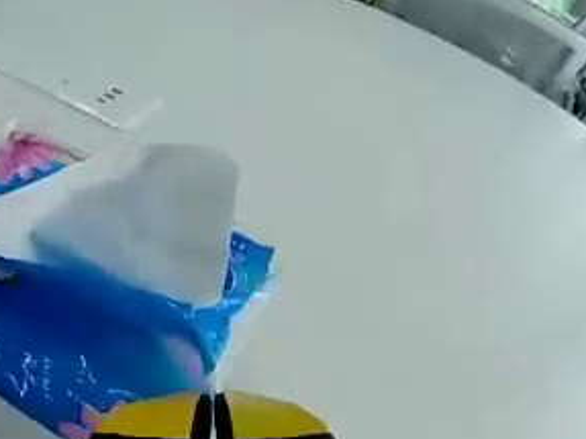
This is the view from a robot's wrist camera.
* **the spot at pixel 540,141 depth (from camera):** 23.1 inches
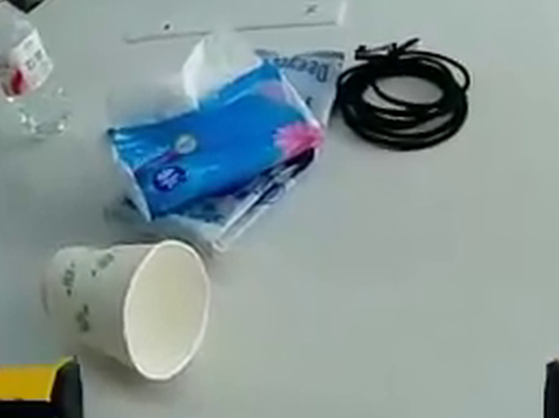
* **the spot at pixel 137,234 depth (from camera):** 13.5 inches
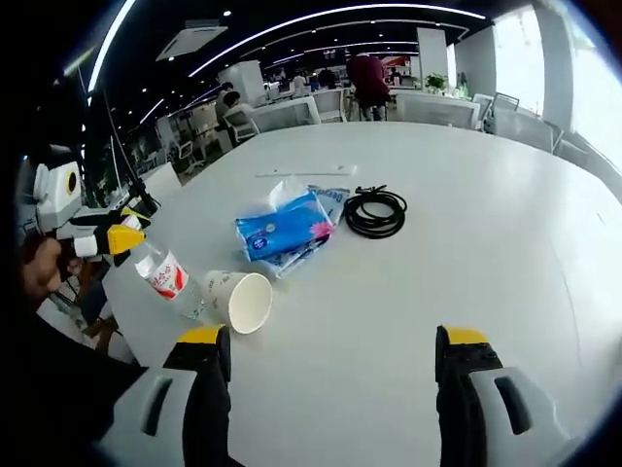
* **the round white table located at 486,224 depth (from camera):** 11.9 inches
